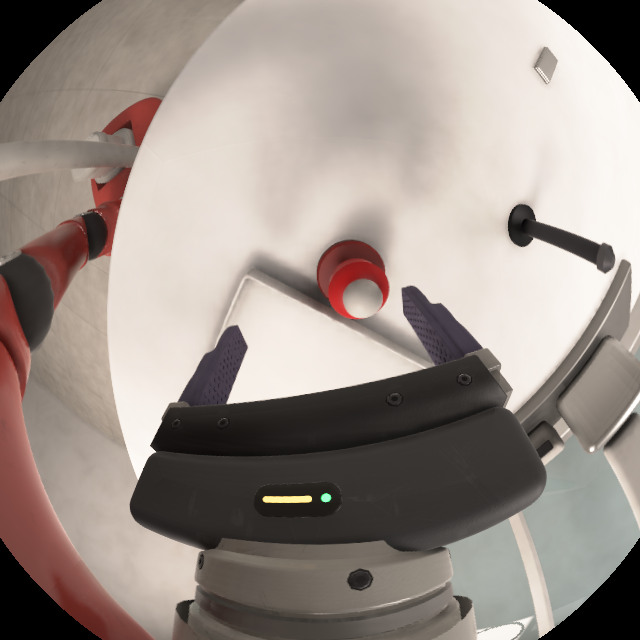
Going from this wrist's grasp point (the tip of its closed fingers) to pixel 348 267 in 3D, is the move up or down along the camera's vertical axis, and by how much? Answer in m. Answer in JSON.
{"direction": "up", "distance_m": 0.037}

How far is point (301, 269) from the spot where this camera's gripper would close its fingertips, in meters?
0.08

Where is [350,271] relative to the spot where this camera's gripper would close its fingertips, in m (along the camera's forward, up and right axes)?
(0.008, 0.034, 0.022)

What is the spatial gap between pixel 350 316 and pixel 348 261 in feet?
0.14

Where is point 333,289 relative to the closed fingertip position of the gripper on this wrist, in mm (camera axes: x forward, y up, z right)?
(16, 22, 10)

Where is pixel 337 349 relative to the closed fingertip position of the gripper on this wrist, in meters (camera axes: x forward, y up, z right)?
(0.102, -0.033, 0.019)

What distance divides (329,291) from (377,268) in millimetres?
40

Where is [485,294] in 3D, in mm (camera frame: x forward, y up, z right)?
(229, 31, 198)

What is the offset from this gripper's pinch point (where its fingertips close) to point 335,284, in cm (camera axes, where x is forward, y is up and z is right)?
(1.4, 2.5, 1.1)

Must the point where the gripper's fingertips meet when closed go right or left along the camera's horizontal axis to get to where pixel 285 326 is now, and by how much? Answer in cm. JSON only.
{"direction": "left", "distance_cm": 3.5}

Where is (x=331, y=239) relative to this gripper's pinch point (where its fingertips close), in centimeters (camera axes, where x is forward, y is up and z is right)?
(4.6, 7.1, 1.0)

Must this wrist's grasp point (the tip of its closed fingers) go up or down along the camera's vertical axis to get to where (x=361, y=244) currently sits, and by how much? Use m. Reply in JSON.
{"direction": "up", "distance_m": 0.065}

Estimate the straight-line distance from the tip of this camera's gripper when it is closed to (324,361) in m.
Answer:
0.12

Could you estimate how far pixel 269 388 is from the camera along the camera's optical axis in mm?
283

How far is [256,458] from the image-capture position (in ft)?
0.17

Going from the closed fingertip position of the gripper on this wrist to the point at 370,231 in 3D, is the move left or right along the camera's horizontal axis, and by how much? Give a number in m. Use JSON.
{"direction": "right", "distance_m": 0.045}

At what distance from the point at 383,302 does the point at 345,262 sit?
4.2cm

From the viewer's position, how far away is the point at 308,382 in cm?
27.9

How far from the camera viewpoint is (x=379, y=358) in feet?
0.87

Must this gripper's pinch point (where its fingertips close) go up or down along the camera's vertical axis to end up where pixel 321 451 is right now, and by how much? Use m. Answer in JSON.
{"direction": "down", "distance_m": 0.033}
